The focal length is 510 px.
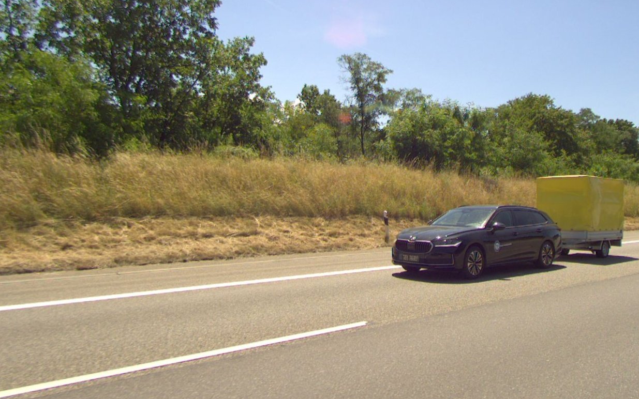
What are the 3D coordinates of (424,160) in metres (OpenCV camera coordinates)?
(5.54, -1.94, 26.77)

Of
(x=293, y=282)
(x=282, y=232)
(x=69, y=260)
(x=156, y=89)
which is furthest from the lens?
(x=156, y=89)

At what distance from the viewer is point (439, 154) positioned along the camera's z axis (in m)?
27.2

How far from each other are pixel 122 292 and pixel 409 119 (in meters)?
20.2

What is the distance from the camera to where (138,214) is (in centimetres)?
1432

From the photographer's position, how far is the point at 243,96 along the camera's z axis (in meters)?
27.6

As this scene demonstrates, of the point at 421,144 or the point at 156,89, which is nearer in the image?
the point at 156,89

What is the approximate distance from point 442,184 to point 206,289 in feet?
55.1

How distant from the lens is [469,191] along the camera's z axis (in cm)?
2417

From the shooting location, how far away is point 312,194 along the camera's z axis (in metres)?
18.7

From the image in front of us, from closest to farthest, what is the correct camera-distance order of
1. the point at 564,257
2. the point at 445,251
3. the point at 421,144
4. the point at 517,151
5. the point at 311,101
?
the point at 445,251 → the point at 564,257 → the point at 421,144 → the point at 517,151 → the point at 311,101

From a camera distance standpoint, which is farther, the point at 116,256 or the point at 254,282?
the point at 116,256

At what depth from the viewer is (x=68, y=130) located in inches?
660

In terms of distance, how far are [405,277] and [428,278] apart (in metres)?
0.46

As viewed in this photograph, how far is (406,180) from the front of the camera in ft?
73.3

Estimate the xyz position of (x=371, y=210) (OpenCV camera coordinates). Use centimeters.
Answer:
(197, 41, 1941)

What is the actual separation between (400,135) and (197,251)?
16.1 metres

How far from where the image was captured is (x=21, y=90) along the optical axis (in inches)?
617

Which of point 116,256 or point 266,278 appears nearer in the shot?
point 266,278

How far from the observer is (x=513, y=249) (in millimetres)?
10898

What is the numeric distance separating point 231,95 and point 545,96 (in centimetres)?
3206

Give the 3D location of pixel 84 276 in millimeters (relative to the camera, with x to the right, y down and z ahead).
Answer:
(-4779, 1508, 10677)

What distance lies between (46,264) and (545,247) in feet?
36.1
